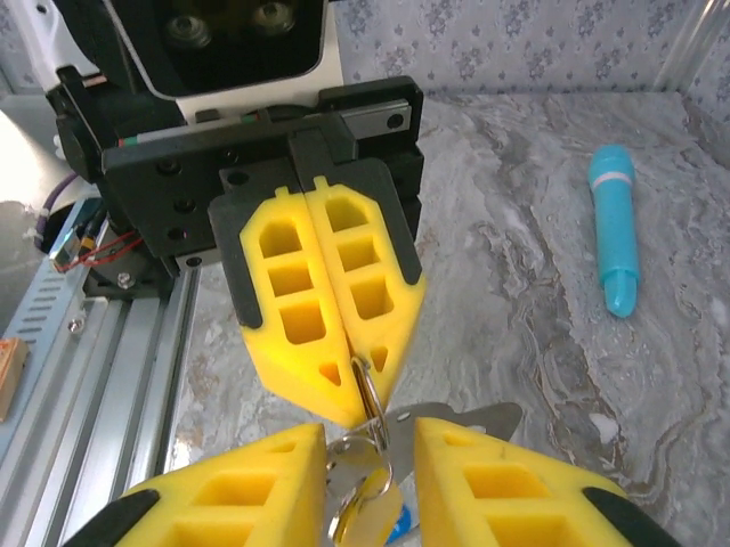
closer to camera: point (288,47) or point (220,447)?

point (288,47)

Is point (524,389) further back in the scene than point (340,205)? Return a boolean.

true

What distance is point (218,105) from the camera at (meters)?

approximately 0.141 m

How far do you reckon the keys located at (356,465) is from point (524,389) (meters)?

approximately 0.248 m

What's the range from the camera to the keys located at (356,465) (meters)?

approximately 0.109 m

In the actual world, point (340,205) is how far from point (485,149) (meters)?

approximately 0.484 m

